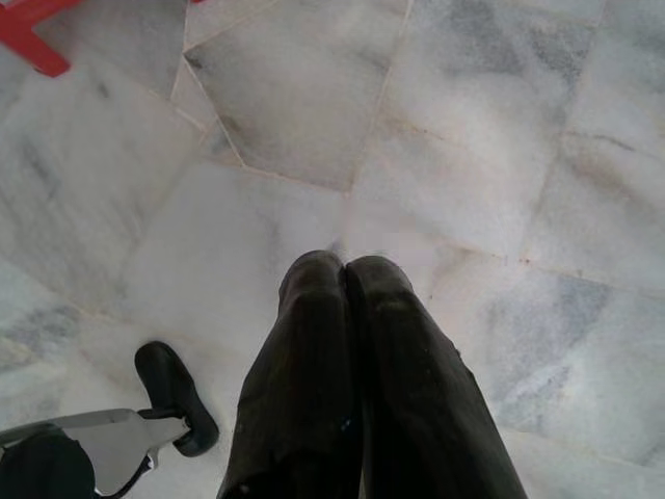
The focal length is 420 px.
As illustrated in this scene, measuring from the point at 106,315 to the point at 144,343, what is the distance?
0.270 ft

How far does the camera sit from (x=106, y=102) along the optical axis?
69.5 centimetres

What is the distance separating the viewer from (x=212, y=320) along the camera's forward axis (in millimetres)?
688

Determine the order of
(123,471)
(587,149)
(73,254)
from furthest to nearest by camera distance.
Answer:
(73,254), (587,149), (123,471)

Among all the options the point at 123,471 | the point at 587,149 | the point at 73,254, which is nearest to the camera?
the point at 123,471

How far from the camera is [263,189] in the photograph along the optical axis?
678 mm

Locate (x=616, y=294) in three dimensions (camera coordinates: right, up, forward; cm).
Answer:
(44.7, -7.7, 64.4)

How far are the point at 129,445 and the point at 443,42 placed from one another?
0.698m

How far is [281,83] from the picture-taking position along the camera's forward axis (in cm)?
67.0

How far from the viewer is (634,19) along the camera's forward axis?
624mm

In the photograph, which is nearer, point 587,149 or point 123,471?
point 123,471

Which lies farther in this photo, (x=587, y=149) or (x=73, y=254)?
(x=73, y=254)

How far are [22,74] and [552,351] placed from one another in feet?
3.267

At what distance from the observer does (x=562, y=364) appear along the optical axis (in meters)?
0.658

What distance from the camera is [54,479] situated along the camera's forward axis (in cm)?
33.2

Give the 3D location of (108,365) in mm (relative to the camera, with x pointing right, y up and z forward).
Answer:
(-380, -205, 706)

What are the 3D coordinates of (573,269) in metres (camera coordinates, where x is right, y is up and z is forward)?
(0.381, -0.039, 0.649)

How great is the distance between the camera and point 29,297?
28.23 inches

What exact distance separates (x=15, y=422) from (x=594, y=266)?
1.010 m

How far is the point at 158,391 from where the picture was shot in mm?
669

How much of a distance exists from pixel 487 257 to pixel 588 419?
307mm

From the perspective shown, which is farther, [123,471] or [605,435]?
[605,435]

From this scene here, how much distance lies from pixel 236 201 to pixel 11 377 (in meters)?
0.508
